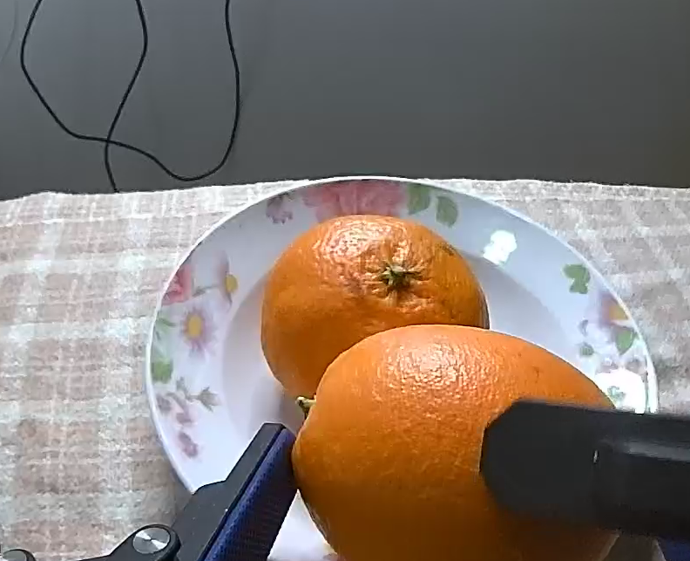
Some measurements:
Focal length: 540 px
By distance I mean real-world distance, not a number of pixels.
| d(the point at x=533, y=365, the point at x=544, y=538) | 3.4 cm |
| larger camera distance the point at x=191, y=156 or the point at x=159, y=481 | The point at x=191, y=156 |
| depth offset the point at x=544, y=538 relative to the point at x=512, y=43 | -45.0 cm |
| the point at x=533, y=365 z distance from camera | 9.9 cm |
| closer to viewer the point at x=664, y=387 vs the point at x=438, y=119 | The point at x=664, y=387 |
